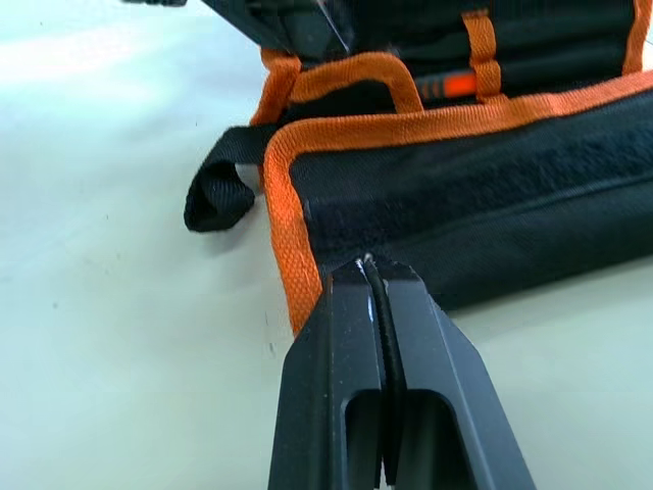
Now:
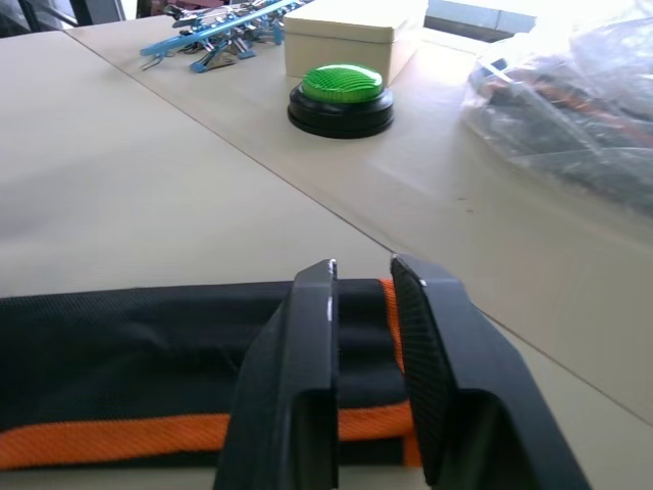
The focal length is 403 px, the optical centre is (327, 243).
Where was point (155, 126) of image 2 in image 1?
out of view
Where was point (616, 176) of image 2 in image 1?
out of view
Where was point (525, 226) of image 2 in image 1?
out of view
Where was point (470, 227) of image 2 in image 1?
out of view
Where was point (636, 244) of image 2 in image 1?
out of view
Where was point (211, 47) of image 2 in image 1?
out of view
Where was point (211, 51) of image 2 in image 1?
out of view
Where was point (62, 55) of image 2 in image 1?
out of view
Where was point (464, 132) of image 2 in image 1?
out of view
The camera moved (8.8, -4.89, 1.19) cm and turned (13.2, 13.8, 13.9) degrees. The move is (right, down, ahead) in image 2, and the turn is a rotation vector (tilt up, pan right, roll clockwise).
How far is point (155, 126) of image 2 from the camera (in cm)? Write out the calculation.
In image 1: out of view, so can't triangulate
Estimated depth ~ 32.2 cm
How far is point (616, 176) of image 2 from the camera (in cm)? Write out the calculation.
In image 1: out of view, so can't triangulate
Estimated depth ~ 21.3 cm
